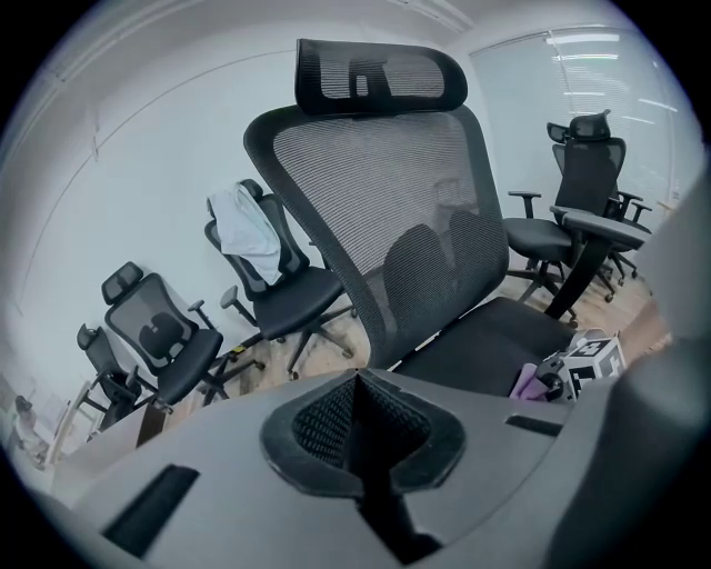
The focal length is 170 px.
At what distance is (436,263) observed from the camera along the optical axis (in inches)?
11.83

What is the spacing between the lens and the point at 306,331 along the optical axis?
1.064 m

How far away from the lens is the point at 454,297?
337mm

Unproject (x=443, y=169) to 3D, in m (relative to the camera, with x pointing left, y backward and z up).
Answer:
(-0.178, -0.274, 0.237)

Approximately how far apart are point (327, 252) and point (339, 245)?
2.2cm

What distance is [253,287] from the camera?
3.204 ft

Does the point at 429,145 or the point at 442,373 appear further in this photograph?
the point at 442,373

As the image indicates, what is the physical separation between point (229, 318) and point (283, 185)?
137.0 cm

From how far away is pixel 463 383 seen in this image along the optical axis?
11.49 inches

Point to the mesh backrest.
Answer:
(390, 210)

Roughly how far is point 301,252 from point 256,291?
1.299 ft

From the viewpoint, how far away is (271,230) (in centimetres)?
94.9

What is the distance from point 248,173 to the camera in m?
0.857

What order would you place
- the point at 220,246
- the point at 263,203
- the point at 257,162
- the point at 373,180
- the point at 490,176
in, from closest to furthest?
the point at 257,162 < the point at 373,180 < the point at 490,176 < the point at 220,246 < the point at 263,203

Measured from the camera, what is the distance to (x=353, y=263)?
0.816 feet

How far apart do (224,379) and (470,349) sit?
1376 mm

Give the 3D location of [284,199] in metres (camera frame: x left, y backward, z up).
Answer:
(0.097, -0.206, 0.121)

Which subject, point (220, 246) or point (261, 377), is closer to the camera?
point (220, 246)
